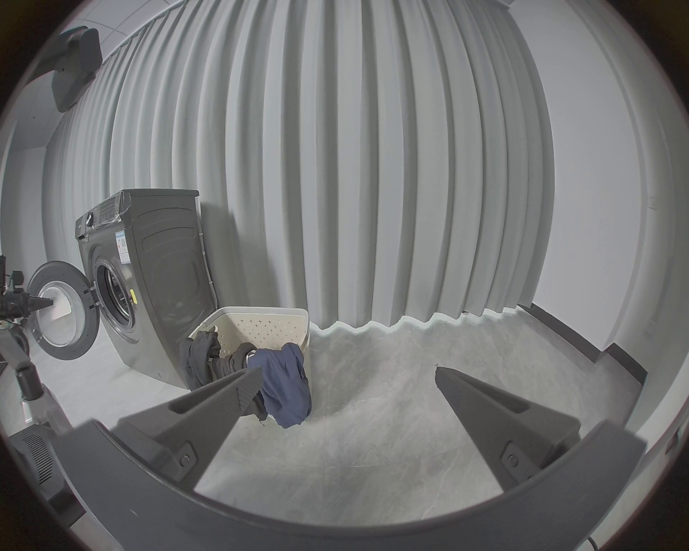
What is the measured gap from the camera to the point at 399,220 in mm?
893

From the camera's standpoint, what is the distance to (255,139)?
2.552 feet

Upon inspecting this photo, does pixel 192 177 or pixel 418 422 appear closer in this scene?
pixel 418 422

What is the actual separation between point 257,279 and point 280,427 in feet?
2.46

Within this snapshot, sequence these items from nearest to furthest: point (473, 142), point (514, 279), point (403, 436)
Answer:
1. point (403, 436)
2. point (473, 142)
3. point (514, 279)

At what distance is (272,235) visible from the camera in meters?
0.95

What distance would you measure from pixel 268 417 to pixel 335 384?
308 millimetres

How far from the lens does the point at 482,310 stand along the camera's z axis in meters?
1.12

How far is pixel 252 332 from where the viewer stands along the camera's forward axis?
2.281ft

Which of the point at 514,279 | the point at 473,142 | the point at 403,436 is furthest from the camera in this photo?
the point at 514,279

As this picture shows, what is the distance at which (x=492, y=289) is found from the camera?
110.4cm

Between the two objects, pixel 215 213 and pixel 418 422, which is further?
pixel 215 213

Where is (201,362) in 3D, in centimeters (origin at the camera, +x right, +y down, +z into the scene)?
(-39.1, 23.9, 39.8)

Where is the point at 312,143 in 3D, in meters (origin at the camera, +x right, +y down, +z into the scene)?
(-0.154, -0.622, 0.766)

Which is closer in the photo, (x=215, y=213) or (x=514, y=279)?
(x=215, y=213)

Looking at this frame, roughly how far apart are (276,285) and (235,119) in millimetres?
940

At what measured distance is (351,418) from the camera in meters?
0.58

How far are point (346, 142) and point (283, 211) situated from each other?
1.492 feet

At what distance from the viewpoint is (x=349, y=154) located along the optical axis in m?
0.80

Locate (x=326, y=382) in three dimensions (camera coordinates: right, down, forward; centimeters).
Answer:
(-8.5, 47.3, 74.8)

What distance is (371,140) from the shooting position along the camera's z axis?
77.5 cm

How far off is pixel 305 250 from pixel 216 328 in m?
0.58

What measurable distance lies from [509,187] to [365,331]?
1.30m
